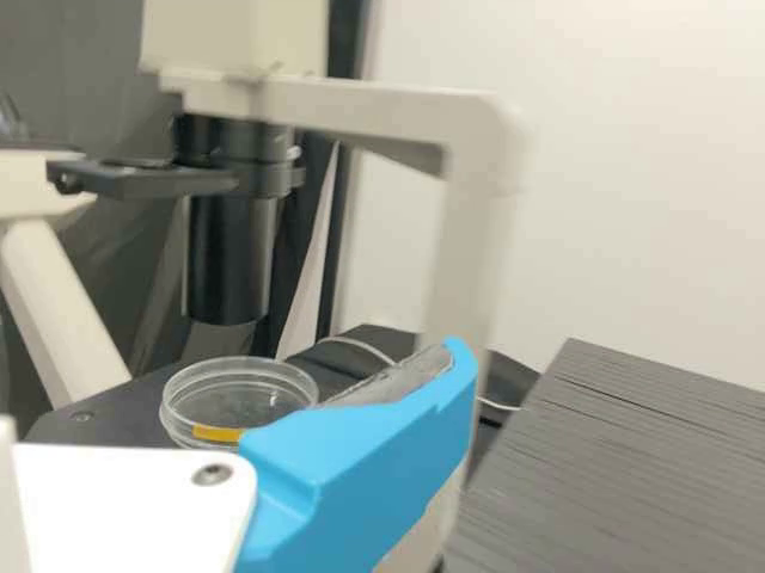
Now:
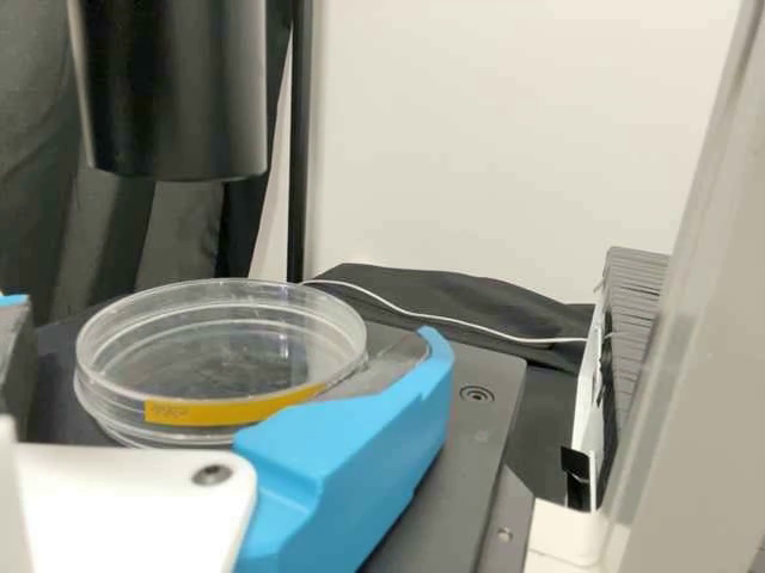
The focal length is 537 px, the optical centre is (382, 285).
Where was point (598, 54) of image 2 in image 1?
[546, 272]
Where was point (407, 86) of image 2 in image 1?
[408, 282]
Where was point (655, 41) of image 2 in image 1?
[586, 266]
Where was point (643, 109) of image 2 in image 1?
[582, 314]
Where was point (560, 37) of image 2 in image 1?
[517, 258]
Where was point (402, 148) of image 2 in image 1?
[403, 327]
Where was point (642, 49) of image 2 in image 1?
[577, 271]
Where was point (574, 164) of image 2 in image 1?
[534, 351]
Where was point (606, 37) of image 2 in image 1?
[551, 261]
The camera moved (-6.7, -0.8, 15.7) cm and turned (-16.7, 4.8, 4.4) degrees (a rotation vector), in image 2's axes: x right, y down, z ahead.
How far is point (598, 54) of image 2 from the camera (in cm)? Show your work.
Match in image 1: (546, 272)
Lens distortion: small
Without the rotation = (546, 272) rotated by (16.7, -4.8, -4.4) degrees = (497, 100)
Parallax in x = 497 - 598 = -101 px
Pixels from centre = 497 - 382 = 115 px
Depth = (focal length * move right - pixels from centre * move ahead) / parallax = (537 * (-6.7) - 115 * 15.7) / (-101) = (-3597.9 - 1805.5) / (-101) = -5403.4 / (-101) = 53.5 cm
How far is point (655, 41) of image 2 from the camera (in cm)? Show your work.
Match in image 1: (586, 266)
Lens distortion: small
Without the rotation = (586, 266) rotated by (16.7, -4.8, -4.4) degrees = (538, 91)
Parallax in x = 538 - 655 = -117 px
Pixels from centre = 538 - 382 = 156 px
Depth = (focal length * move right - pixels from centre * move ahead) / parallax = (537 * (-6.7) - 156 * 15.7) / (-117) = (-3597.9 - 2449.2) / (-117) = -6047.1 / (-117) = 51.7 cm
